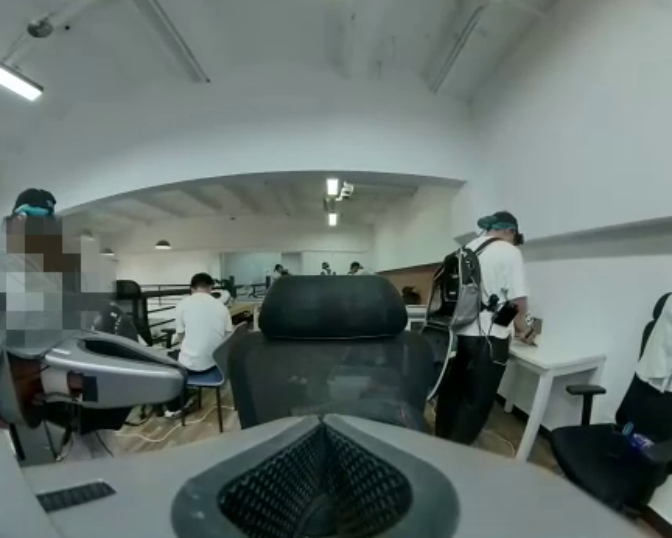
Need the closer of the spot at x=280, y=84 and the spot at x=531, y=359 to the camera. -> spot at x=531, y=359
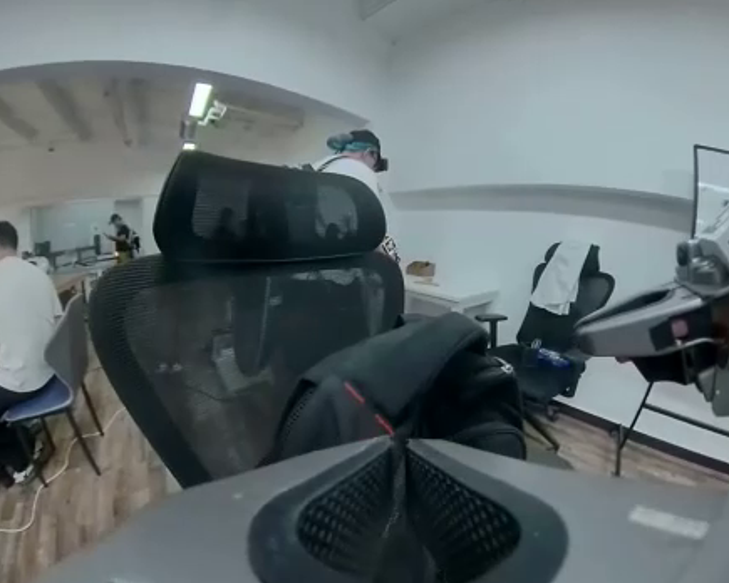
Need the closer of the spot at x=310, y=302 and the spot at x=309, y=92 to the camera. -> spot at x=310, y=302
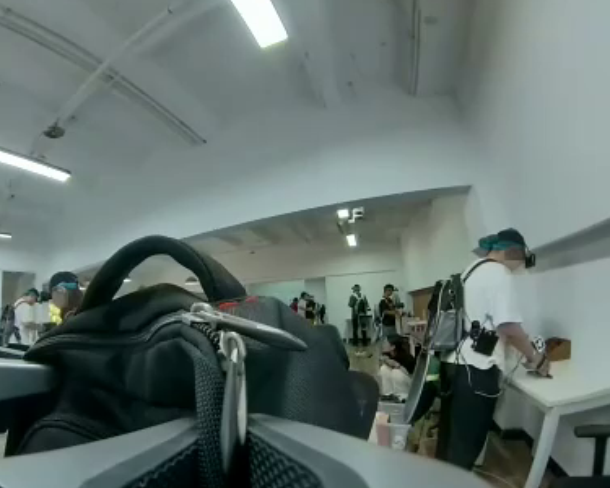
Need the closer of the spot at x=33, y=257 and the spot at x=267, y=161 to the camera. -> spot at x=267, y=161
